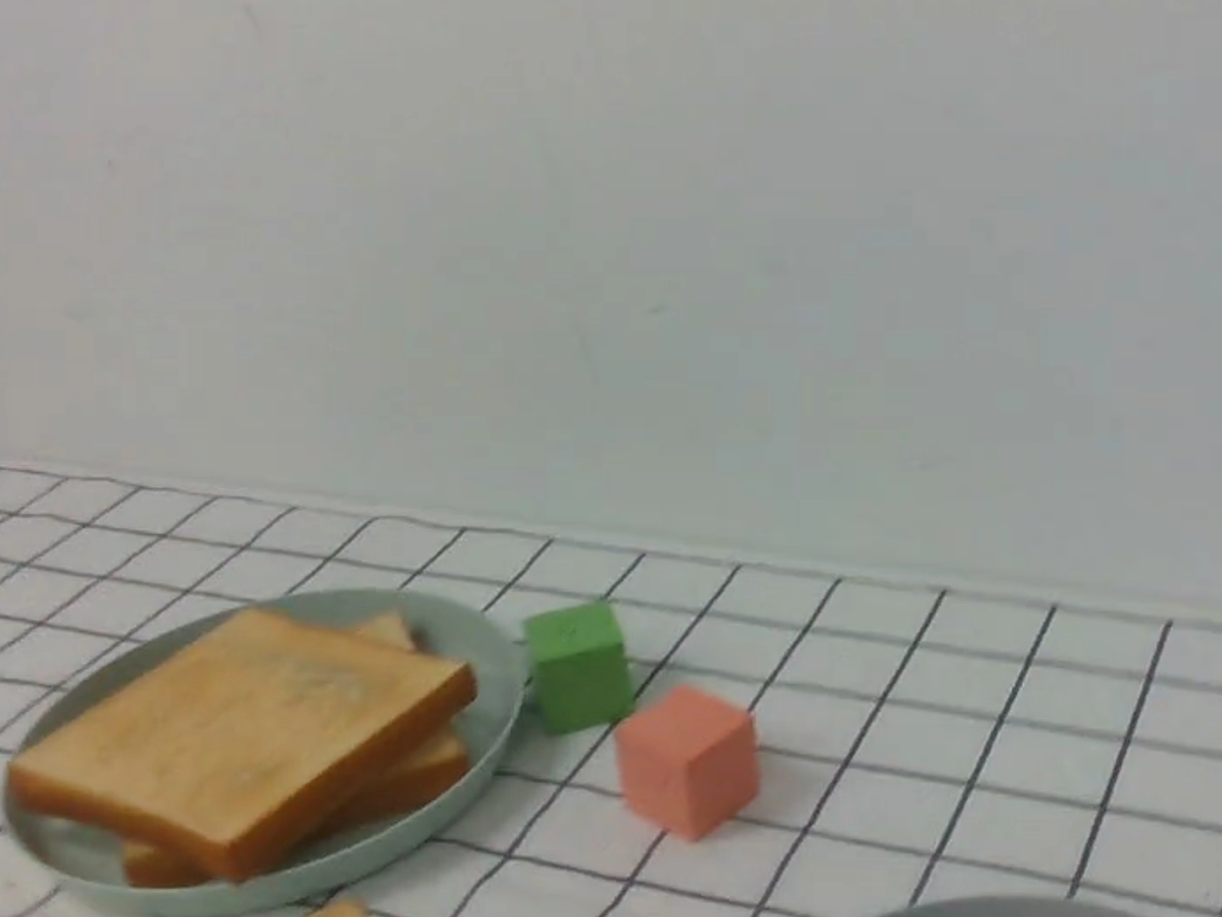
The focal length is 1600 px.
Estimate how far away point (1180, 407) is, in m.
0.615
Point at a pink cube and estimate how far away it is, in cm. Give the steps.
Location: (686, 739)
Edges: (627, 802), (751, 721)
Size in pixels = √((751 - 627)² + (802 - 721)²) = 148 px
Physical size ≈ 5.6 cm
Distance from the camera = focal length · physical size / size in pixels = 1600 · 5.6 / 148 = 60.5 cm
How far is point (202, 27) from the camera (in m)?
0.689
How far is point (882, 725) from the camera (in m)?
0.613
